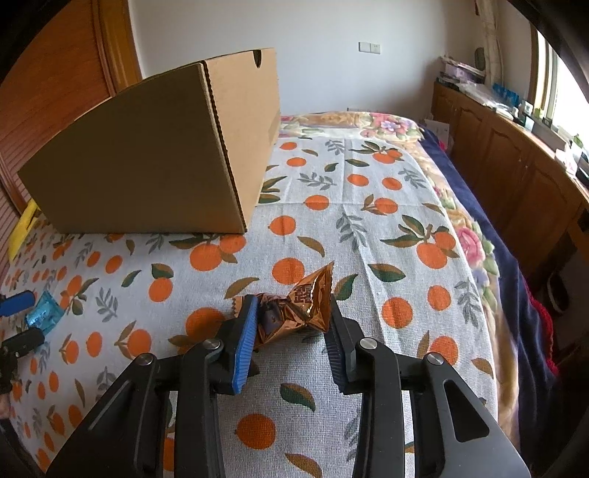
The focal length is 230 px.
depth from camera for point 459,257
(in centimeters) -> The depth is 13.7 centimeters.
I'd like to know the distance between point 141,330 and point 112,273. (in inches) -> Somewhere around 2.7 inches.
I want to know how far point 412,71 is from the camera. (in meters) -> Looks like 1.224 meters.
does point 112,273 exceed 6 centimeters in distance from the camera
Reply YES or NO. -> YES
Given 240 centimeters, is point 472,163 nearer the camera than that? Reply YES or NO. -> YES
